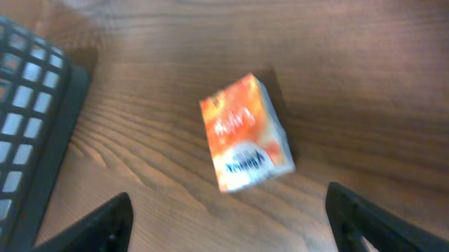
the packet forward distance from tips along the gripper's pointing direction: 6.6 centimetres
the packet left or right of hand: right
